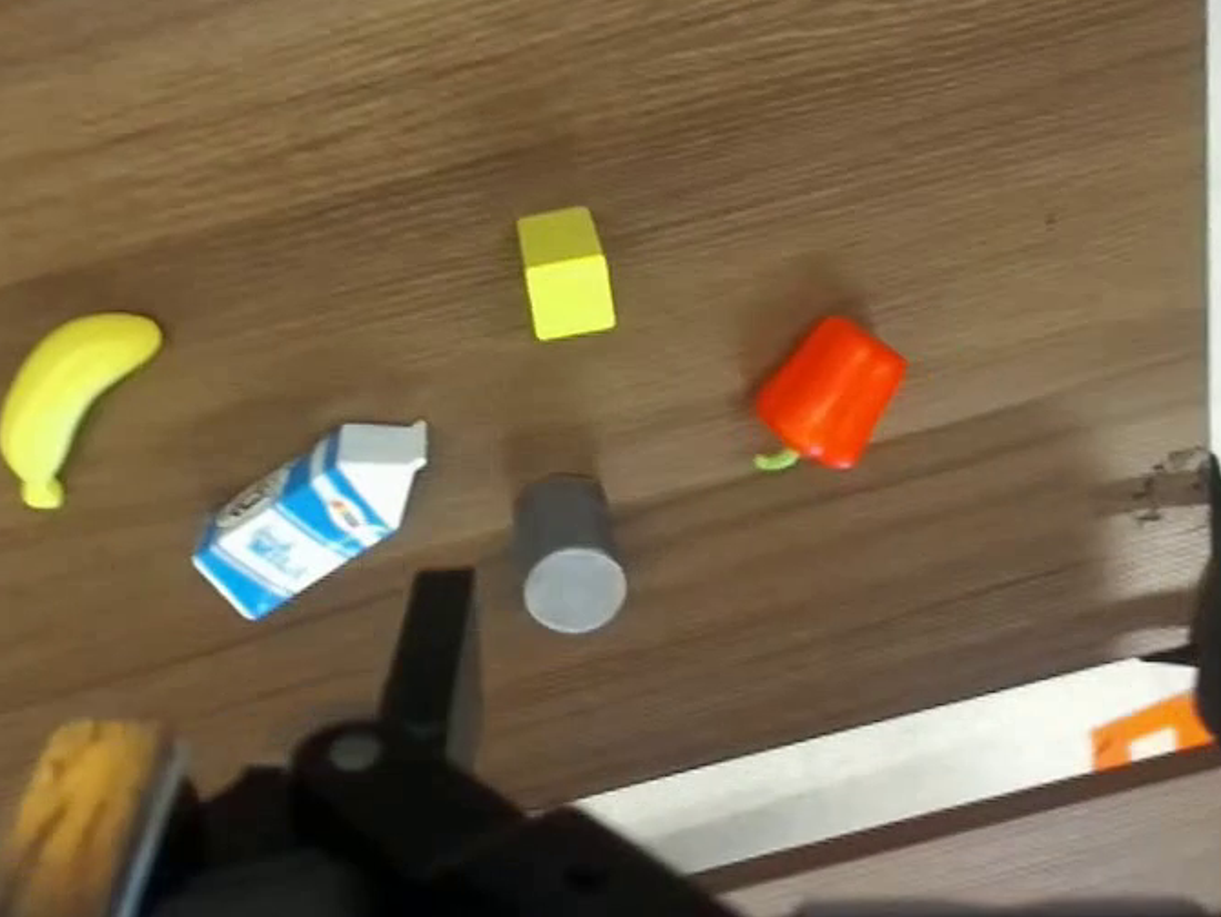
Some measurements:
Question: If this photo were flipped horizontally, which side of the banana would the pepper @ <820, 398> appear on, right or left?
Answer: left

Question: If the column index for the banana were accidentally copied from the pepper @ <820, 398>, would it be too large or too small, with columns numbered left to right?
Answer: too large

